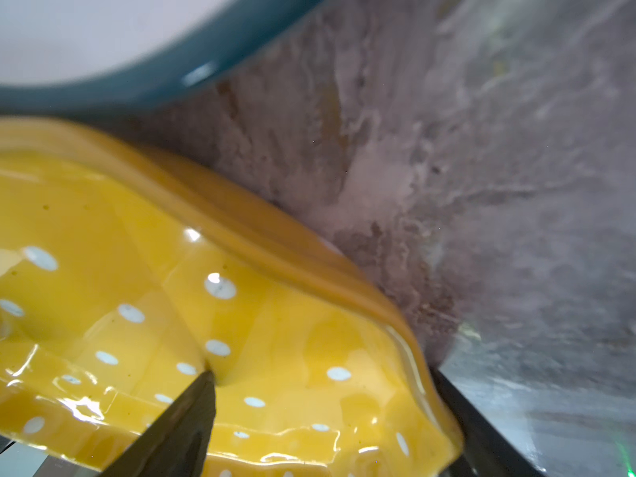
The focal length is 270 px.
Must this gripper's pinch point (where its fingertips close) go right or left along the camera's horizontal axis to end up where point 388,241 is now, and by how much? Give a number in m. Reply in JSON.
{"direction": "right", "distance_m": 0.018}

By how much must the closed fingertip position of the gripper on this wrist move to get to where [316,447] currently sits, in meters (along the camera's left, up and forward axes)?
(0.000, -0.037, 0.023)

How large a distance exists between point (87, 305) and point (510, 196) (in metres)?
0.12

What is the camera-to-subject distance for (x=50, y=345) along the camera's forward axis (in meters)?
0.10

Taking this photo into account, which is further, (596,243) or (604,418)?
(604,418)

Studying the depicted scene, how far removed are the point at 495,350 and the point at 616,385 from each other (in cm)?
3.3

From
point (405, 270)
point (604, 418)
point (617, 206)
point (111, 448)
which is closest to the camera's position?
point (617, 206)

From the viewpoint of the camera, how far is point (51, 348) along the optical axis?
0.10 m

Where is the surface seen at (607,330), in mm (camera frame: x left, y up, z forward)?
(-69, -21, 64)

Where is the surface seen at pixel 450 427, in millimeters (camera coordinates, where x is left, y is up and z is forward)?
(-36, -48, 74)

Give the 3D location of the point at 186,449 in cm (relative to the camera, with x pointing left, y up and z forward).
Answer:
(3.8, -5.7, 7.8)

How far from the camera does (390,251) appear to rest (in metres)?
0.07

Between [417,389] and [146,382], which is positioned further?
[146,382]

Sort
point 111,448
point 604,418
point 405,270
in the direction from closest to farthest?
point 405,270
point 604,418
point 111,448

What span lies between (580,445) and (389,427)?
7.6 centimetres

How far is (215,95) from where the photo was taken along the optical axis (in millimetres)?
51

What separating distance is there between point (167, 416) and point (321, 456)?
0.08 meters

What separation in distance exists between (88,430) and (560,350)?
0.655 ft

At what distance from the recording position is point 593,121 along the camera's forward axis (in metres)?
0.04

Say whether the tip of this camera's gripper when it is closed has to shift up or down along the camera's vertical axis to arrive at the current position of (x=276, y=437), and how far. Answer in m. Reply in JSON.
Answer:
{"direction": "down", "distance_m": 0.034}

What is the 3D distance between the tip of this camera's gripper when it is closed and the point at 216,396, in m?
0.04

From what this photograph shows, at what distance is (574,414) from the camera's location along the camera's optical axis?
3.56 inches

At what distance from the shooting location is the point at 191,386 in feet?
0.28

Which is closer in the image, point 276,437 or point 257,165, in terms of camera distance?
point 257,165

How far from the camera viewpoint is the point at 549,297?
0.203 ft

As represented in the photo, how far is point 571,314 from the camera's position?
0.209ft

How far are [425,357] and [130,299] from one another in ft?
0.31
